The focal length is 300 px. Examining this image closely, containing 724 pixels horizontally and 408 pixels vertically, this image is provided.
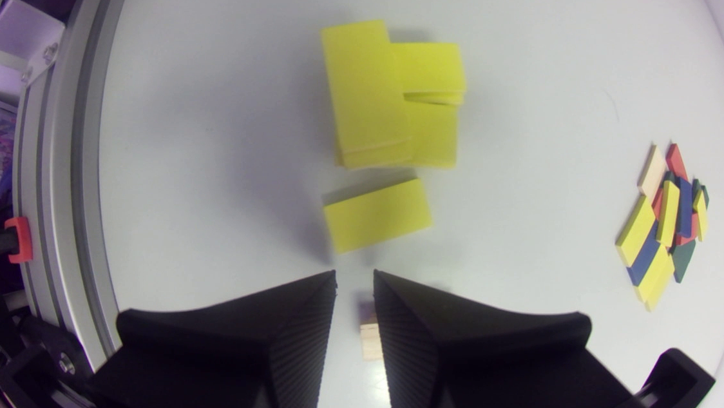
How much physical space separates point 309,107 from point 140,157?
97 millimetres

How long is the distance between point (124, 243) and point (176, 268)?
41 millimetres

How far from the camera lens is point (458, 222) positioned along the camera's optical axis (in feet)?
0.410

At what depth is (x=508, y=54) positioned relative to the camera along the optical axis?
12.2cm

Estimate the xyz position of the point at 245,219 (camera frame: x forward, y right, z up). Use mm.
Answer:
(124, -52, -7)

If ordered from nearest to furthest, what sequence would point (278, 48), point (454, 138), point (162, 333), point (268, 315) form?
point (162, 333), point (268, 315), point (454, 138), point (278, 48)

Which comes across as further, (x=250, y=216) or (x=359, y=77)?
(x=250, y=216)

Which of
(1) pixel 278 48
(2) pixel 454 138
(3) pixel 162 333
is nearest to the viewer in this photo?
(3) pixel 162 333

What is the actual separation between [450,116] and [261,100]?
0.082 metres

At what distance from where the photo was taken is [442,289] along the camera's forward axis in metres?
0.126

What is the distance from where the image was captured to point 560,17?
12.1cm

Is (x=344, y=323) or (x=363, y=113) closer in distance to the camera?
(x=363, y=113)

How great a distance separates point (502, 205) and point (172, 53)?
0.188m

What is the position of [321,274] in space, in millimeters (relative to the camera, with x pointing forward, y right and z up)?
(118, -16, -29)

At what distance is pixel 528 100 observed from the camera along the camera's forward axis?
123 mm

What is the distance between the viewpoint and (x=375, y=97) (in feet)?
0.267

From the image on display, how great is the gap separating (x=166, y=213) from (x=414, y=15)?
0.157 meters

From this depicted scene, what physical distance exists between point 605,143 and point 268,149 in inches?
7.12

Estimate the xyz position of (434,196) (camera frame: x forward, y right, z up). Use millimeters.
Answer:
(124, 31, 3)

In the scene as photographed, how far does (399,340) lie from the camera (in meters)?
0.084

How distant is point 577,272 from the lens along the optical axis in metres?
0.126

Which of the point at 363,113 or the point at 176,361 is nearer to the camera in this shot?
the point at 176,361

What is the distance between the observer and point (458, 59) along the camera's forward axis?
9.9 centimetres
